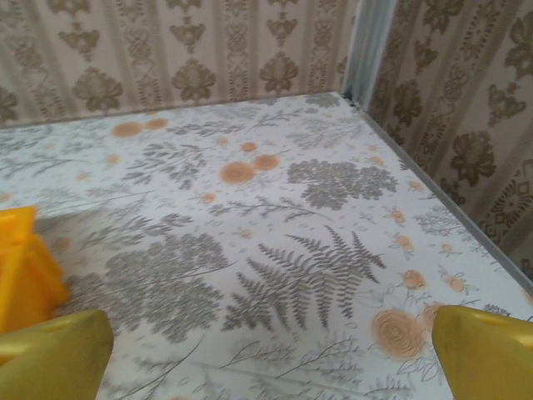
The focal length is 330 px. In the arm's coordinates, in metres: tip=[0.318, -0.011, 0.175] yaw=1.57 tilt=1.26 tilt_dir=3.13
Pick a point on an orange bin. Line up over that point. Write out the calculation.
Orange bin: at (21, 267)
Spot straight below the gripper: below the image
Gap right in the image ≈ -0.153 m
Gap up in the image ≈ 0.077 m
Image right, in the arm's axes = (cos(yaw), sin(yaw)) = (cos(1.57), sin(1.57)) = (0.001, 1.000)
Image up, in the arm's axes = (-sin(yaw), cos(yaw)) = (-1.000, 0.001)
Move = gap right * image right + gap up * image up = -0.153 * (0.001, 1.000) + 0.077 * (-1.000, 0.001) = (-0.077, -0.153) m
New position = tip + move = (0.318, -0.011) + (-0.077, -0.153) = (0.241, -0.164) m
Length of the move = sqrt((-0.077)^2 + (-0.153)^2) = 0.171 m
Lined up before moving (within 0.02 m)? 0.171 >= 0.02, so no
